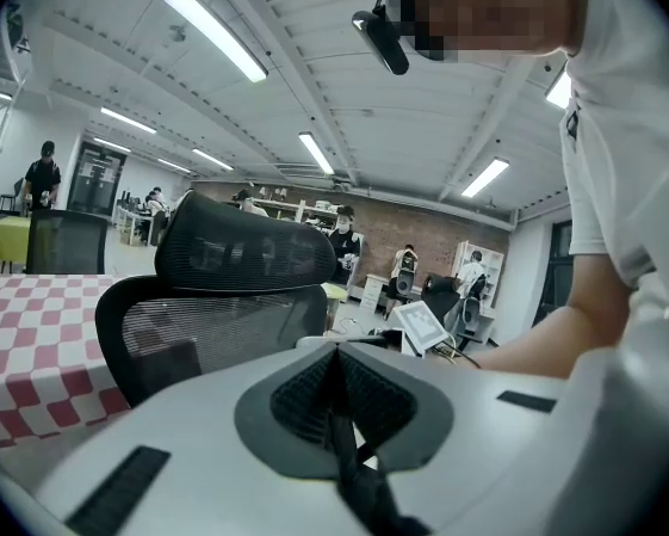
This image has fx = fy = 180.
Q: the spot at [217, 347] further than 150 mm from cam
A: yep
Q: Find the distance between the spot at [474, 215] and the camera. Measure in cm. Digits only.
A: 325.3
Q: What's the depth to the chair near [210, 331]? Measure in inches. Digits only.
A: 11.8
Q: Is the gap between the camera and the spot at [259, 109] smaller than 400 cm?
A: yep
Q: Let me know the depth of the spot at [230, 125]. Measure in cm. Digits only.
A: 246.4
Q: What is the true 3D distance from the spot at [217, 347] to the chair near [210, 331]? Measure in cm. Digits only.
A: 4.0
